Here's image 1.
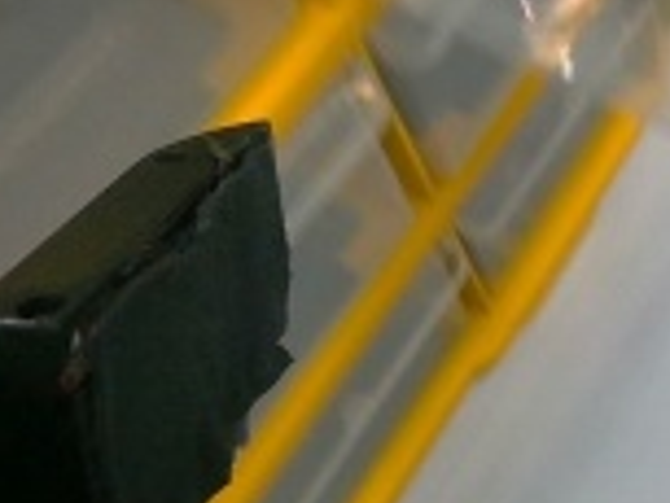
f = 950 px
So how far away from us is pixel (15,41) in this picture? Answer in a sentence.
From the viewpoint of this photo, pixel (15,41) is 155mm away.
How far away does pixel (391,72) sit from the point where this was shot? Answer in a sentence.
Pixel (391,72) lies at roughly 227mm from the camera.
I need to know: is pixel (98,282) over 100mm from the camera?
No.
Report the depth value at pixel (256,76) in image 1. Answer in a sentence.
The distance from the camera to pixel (256,76) in image 1 is 200mm.
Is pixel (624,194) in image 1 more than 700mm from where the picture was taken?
No.
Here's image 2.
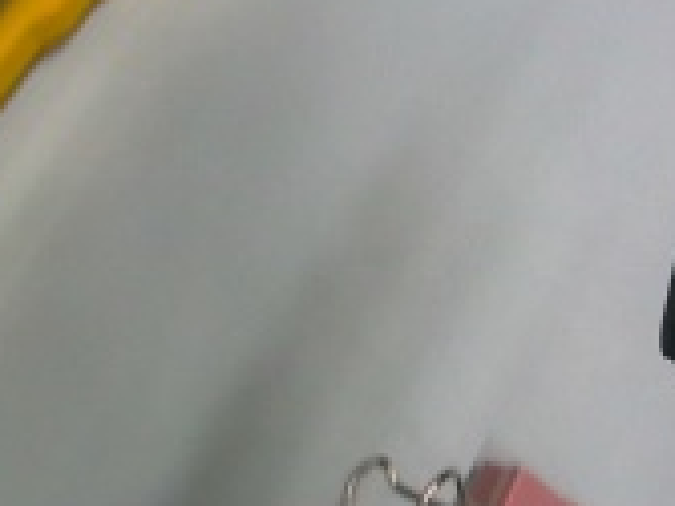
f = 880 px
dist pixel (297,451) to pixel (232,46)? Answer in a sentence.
Pixel (297,451) and pixel (232,46) are 126mm apart.
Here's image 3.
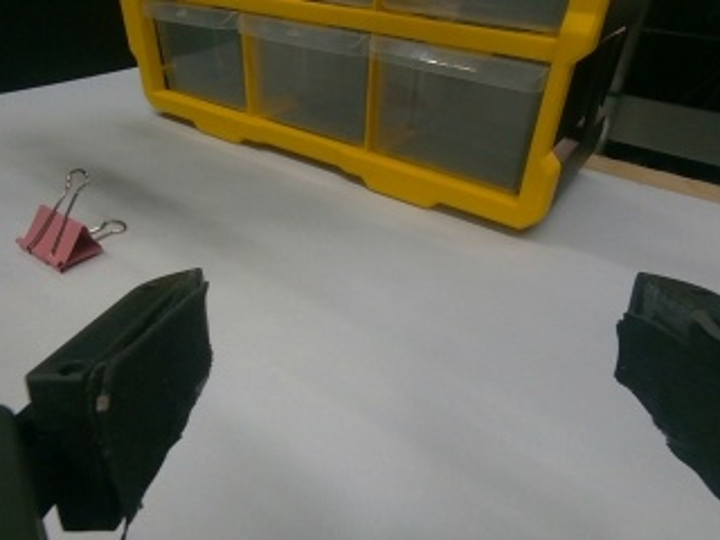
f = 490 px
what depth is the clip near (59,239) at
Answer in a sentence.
The distance from the camera to the clip near (59,239) is 275mm.
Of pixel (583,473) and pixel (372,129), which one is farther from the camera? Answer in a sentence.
As for pixel (372,129) and pixel (583,473), the farther away is pixel (372,129).
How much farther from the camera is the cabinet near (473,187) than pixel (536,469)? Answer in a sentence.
The offset in depth of the cabinet near (473,187) relative to pixel (536,469) is 139mm.
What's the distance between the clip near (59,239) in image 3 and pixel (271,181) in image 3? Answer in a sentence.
The estimated distance from pixel (271,181) in image 3 to the clip near (59,239) in image 3 is 150mm.
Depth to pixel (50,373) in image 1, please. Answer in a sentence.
The range from the camera to pixel (50,373) in image 1 is 71mm.
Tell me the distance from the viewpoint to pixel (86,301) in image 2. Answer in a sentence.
From the lens, pixel (86,301) in image 2 is about 251mm away.
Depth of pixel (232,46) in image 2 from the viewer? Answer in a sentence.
The camera is separated from pixel (232,46) in image 2 by 276mm.
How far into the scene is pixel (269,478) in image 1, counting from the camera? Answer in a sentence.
Along the camera's viewing axis, pixel (269,478) in image 1 is 277mm out.
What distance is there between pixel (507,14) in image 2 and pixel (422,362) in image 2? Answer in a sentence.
Pixel (422,362) in image 2 lies at a distance from pixel (507,14) in image 2 of about 115mm.
